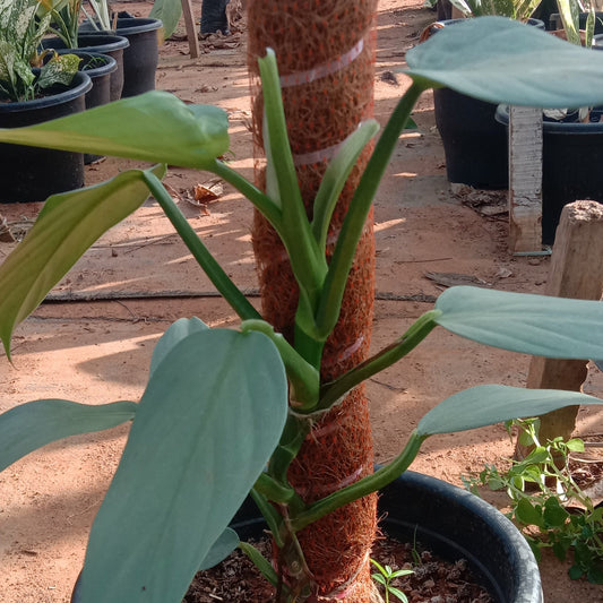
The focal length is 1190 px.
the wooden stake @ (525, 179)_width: 4.5 centimetres
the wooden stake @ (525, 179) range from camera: 169.6 centimetres
